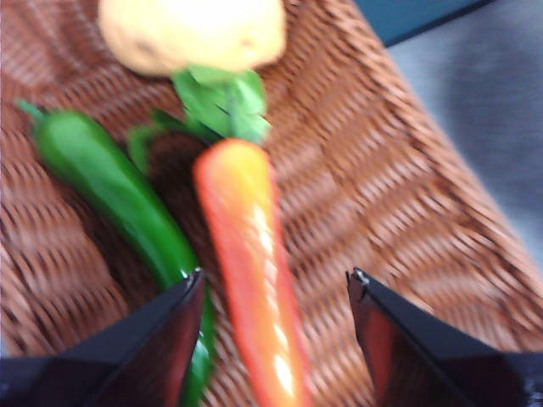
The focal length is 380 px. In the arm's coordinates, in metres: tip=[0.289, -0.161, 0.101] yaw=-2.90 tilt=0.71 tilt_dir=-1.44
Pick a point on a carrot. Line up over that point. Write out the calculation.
Carrot: pixel (250, 264)
Going straight down, the gripper lands at: (269, 309)
Gap right in the image ≈ -0.009 m
Gap up in the image ≈ 0.020 m
Image right, in the arm's axes = (cos(yaw), sin(yaw)) = (cos(-2.90), sin(-2.90)) = (-0.971, -0.239)
Image up, in the arm's axes = (-sin(yaw), cos(yaw)) = (0.239, -0.971)
Move = gap right × image right + gap up × image up = -0.009 × (-0.971, -0.239) + 0.020 × (0.239, -0.971) = (0.014, -0.017) m
Goal = tip + move = (0.289, -0.161) + (0.014, -0.017) = (0.303, -0.178) m
Length of the move = √(0.014² + (-0.017)²) = 0.022 m
Lined up before moving (within 0.02 m)? 0.022 ≥ 0.02, so no
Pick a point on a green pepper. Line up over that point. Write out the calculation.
Green pepper: pixel (111, 195)
Going straight down, the gripper lands at: (269, 309)
Gap right in the image ≈ -0.074 m
Gap up in the image ≈ 0.051 m
Image right, in the arm's axes = (cos(yaw), sin(yaw)) = (cos(-2.90), sin(-2.90)) = (-0.971, -0.239)
Image up, in the arm's axes = (-sin(yaw), cos(yaw)) = (0.239, -0.971)
Move = gap right × image right + gap up × image up = -0.074 × (-0.971, -0.239) + 0.051 × (0.239, -0.971) = (0.084, -0.032) m
Goal = tip + move = (0.289, -0.161) + (0.084, -0.032) = (0.373, -0.193) m
Length of the move = √(0.084² + (-0.032)²) = 0.090 m
Lined up before moving (within 0.02 m)? 0.090 ≥ 0.02, so no
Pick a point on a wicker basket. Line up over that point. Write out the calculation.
Wicker basket: pixel (382, 230)
Going straight down, the gripper lands at: (269, 309)
Gap right in the image ≈ 0.063 m
Gap up in the image ≈ 0.043 m
Image right, in the arm's axes = (cos(yaw), sin(yaw)) = (cos(-2.90), sin(-2.90)) = (-0.971, -0.239)
Image up, in the arm's axes = (-sin(yaw), cos(yaw)) = (0.239, -0.971)
Move = gap right × image right + gap up × image up = 0.063 × (-0.971, -0.239) + 0.043 × (0.239, -0.971) = (-0.051, -0.057) m
Goal = tip + move = (0.289, -0.161) + (-0.051, -0.057) = (0.238, -0.218) m
Length of the move = √((-0.051)² + (-0.057)²) = 0.076 m
Lined up before moving (within 0.02 m)? 0.076 ≥ 0.02, so no
